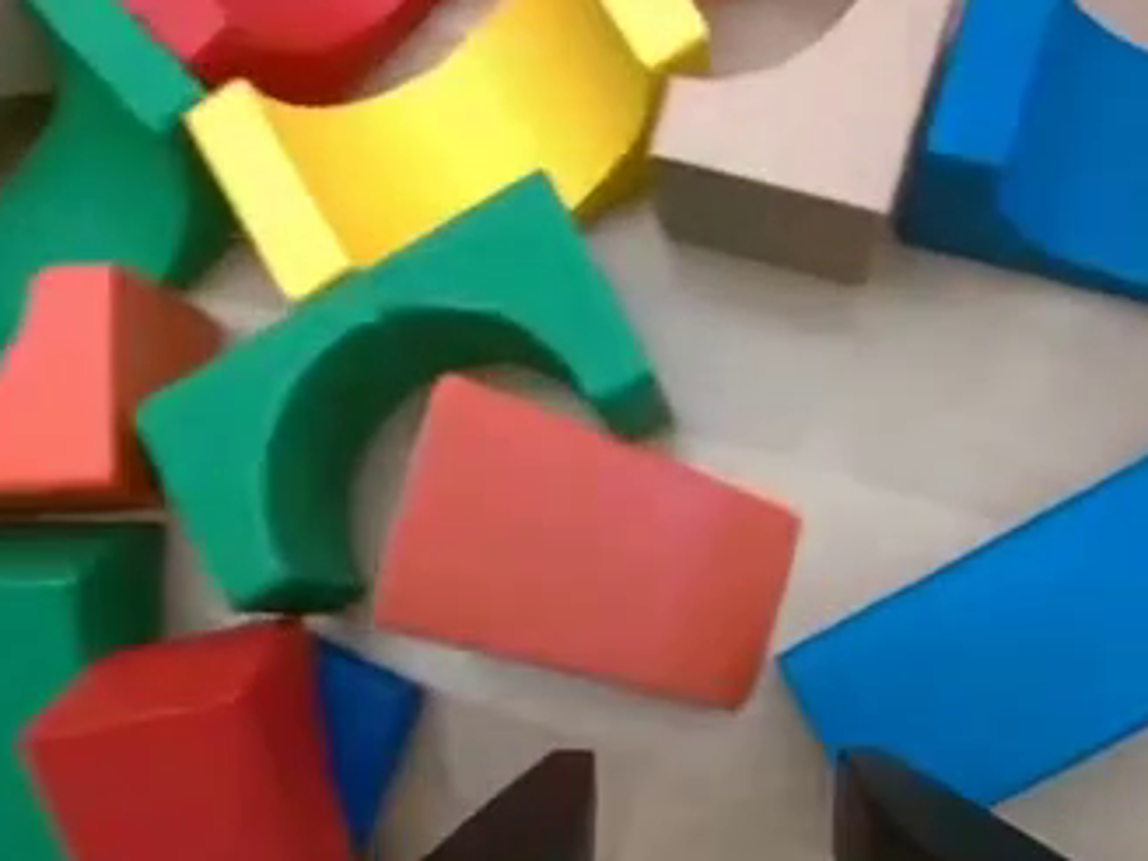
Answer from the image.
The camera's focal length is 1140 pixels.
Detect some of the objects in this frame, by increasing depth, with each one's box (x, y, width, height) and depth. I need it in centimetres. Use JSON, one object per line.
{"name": "red rectangular block", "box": [374, 378, 424, 329], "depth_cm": 13.4}
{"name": "green arch block", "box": [136, 175, 532, 437], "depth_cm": 14.0}

